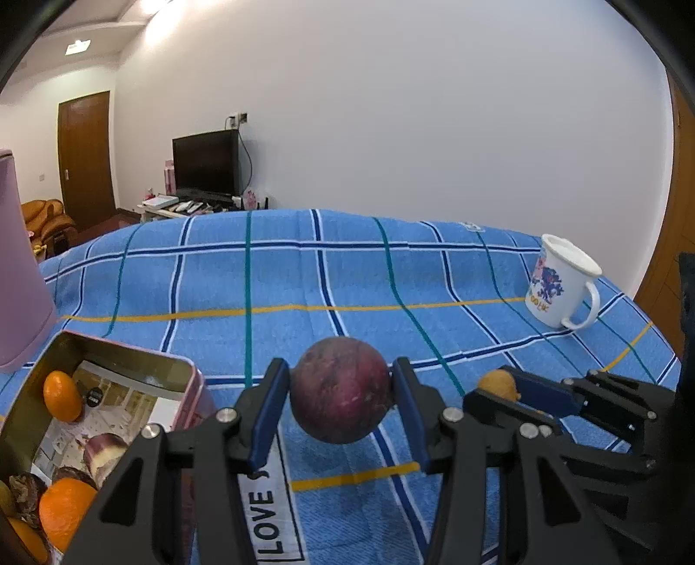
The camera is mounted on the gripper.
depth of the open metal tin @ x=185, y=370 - 13.6 centimeters
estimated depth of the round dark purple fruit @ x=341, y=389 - 9.9 centimeters
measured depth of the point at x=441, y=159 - 102.9 centimeters
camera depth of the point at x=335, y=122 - 115.6 centimeters
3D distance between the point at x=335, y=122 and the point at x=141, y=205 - 171.6 centimeters
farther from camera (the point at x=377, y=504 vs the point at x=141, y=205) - the point at x=141, y=205
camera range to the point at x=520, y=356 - 21.7 centimeters
